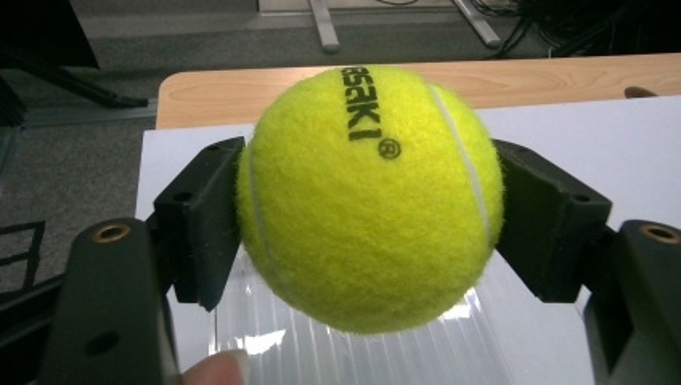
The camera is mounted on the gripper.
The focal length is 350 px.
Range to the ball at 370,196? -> 2.9 in from the camera.
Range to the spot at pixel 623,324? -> 2.7 in from the camera.
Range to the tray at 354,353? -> 7.9 in from the camera.
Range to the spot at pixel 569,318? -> 9.1 in from the camera.
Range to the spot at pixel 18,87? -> 44.4 in from the camera.
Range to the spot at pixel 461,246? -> 3.1 in from the camera.
